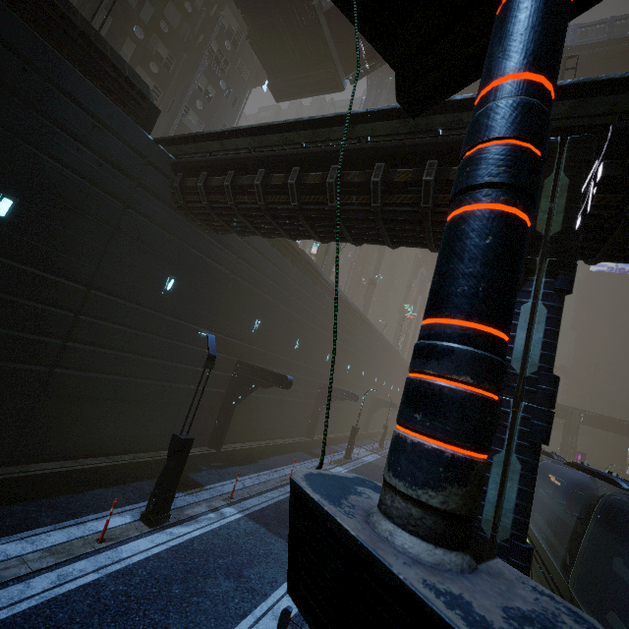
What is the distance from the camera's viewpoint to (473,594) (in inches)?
27.9

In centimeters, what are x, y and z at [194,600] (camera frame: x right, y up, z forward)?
(-263, -625, 688)

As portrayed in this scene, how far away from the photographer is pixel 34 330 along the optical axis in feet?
31.7

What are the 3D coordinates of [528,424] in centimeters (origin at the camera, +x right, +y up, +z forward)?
(396, -203, 583)

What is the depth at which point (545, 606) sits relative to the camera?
75cm

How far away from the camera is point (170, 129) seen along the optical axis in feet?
73.4

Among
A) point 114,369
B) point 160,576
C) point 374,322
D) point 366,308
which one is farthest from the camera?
point 374,322

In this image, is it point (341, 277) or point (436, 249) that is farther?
point (341, 277)

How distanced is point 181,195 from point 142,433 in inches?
404

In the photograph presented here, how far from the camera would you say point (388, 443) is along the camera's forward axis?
3934 cm

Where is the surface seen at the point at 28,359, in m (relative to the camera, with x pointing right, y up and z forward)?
(-8.74, -1.37, 9.62)

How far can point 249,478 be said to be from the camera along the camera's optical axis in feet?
48.0

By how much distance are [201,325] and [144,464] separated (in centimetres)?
643

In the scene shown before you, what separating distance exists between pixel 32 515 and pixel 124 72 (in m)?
13.8

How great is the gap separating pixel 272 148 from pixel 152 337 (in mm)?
8815

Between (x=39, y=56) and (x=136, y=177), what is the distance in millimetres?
3645

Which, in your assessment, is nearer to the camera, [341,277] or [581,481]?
[581,481]

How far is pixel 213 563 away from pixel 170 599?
5.28 feet

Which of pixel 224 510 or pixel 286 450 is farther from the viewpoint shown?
pixel 286 450

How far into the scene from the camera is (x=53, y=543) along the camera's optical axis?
7273mm

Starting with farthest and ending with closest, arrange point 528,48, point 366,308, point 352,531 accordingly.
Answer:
point 366,308
point 528,48
point 352,531

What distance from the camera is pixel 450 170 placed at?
24.9ft

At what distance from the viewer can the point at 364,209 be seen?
9.09m
